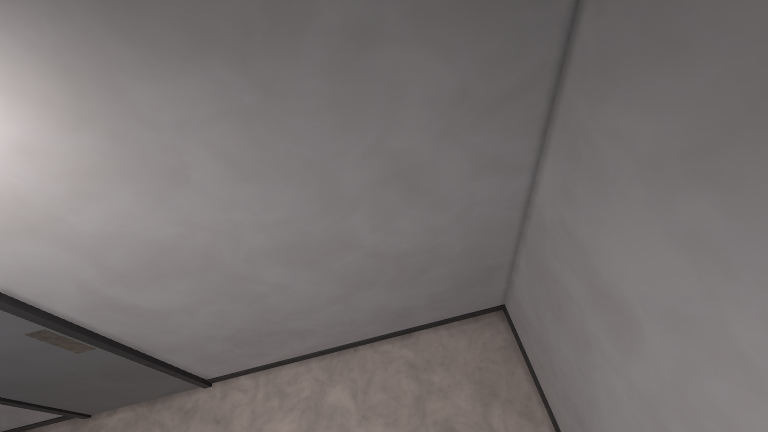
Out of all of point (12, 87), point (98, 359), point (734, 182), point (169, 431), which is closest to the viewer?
point (734, 182)

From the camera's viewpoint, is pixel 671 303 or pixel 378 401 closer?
pixel 671 303

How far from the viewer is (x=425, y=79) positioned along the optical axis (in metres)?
1.039

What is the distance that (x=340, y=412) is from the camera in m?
2.332

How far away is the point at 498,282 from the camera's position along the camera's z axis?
87.23 inches

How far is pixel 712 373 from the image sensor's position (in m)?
0.823

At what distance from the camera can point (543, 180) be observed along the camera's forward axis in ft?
4.667

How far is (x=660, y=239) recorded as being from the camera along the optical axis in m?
0.877

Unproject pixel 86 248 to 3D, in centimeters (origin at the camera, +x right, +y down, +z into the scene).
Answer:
(-112.3, 12.3, 130.8)

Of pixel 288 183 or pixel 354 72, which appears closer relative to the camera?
pixel 354 72

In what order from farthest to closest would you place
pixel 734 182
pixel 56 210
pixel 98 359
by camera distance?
pixel 98 359 → pixel 56 210 → pixel 734 182

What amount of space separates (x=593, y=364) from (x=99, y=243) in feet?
6.502

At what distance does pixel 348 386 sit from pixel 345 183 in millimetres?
1731

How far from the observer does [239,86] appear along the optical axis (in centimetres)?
95.0

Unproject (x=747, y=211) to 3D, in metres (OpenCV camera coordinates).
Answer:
(0.679, -0.008, 0.647)

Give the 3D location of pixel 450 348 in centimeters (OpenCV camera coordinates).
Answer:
(47.3, 94.2, 246.3)

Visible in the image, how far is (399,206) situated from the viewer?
1463mm

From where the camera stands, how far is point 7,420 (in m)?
2.430

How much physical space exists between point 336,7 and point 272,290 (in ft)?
4.495

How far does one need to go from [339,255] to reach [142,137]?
0.912m

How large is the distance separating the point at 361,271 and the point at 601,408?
1.194 m

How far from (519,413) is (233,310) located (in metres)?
1.827

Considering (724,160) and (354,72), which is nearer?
(724,160)
